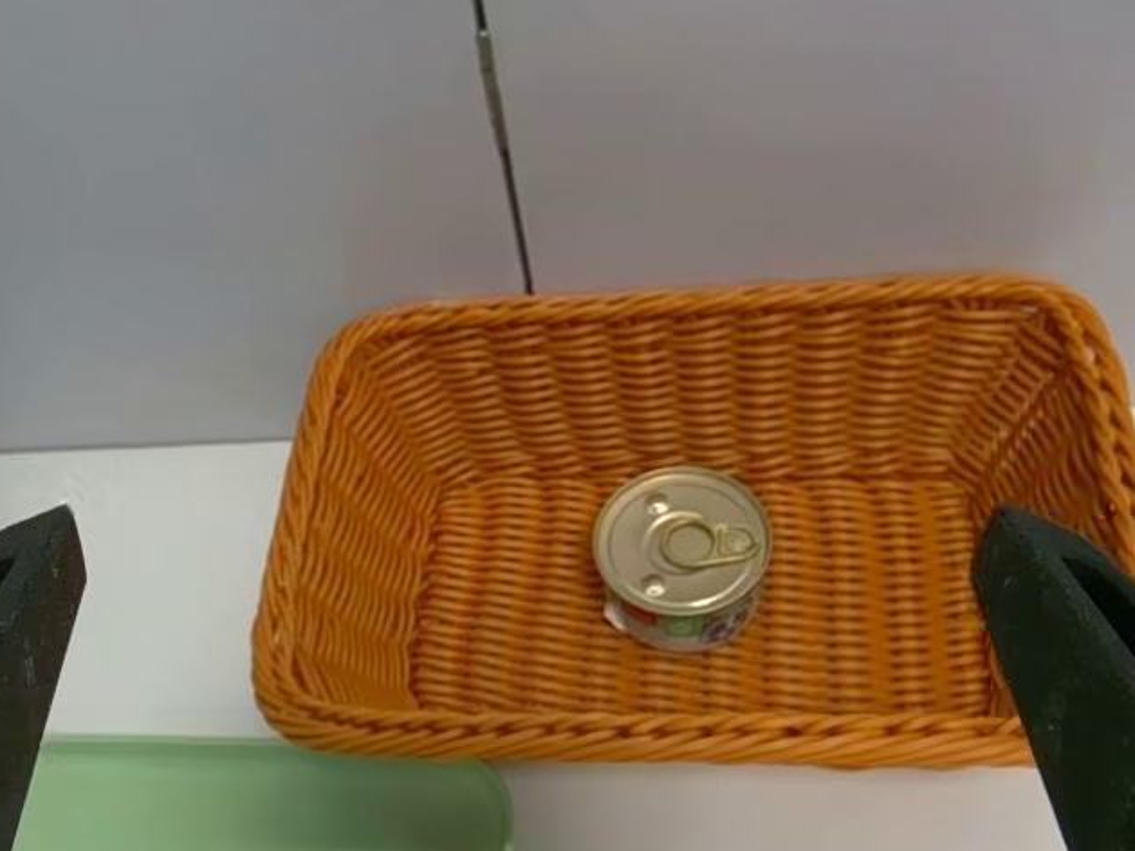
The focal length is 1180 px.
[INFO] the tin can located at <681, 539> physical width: 2.5 in.
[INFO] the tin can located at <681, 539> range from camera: 17.7 in.
